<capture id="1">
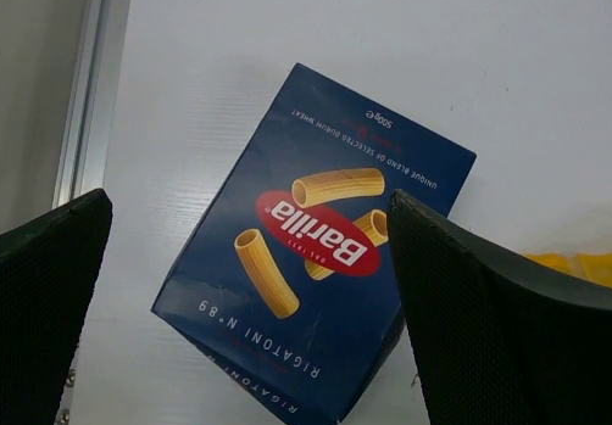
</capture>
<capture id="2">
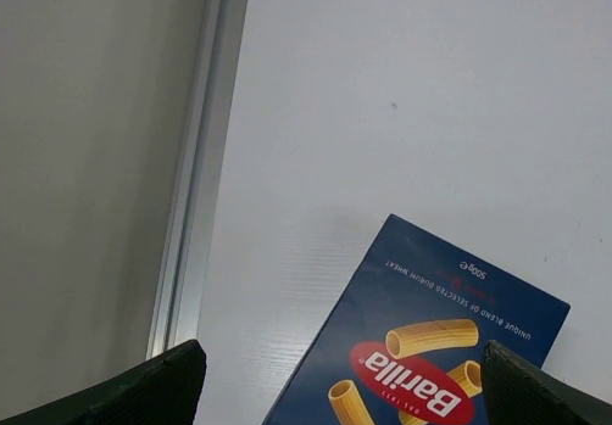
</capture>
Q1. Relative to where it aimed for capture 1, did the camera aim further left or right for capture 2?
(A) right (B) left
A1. B

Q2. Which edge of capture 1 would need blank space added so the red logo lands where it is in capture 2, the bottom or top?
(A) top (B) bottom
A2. A

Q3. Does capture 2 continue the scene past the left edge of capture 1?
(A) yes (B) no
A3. A

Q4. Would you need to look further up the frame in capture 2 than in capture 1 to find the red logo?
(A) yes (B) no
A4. B

